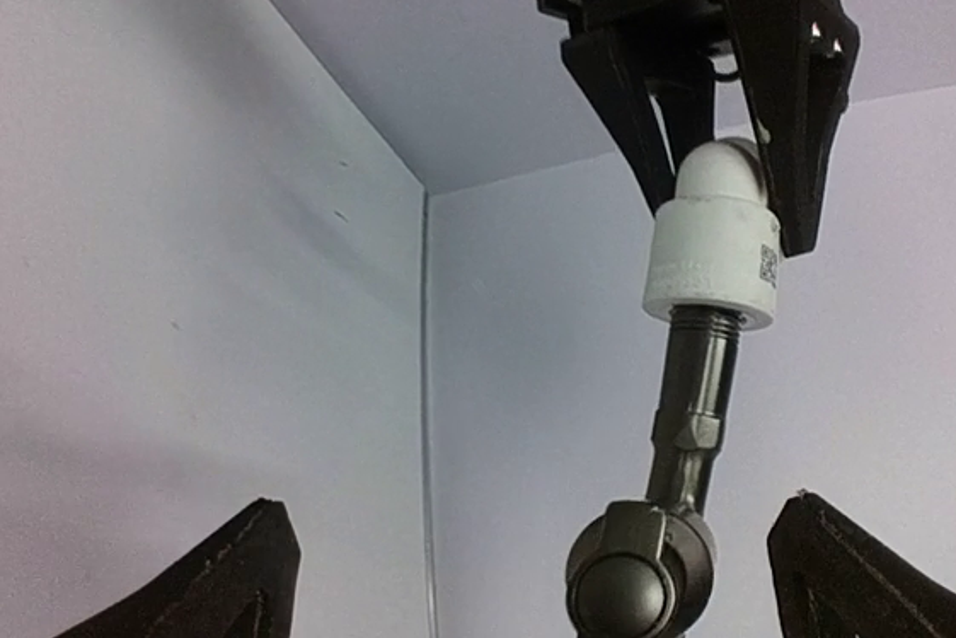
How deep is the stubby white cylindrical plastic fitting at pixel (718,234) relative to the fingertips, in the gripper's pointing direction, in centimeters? Approximately 7.0 centimeters.
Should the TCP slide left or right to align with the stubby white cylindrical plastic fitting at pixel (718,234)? Right.
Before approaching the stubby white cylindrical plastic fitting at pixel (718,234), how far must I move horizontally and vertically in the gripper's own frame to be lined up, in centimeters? Right: 4.5 centimeters; up: 2.5 centimeters.
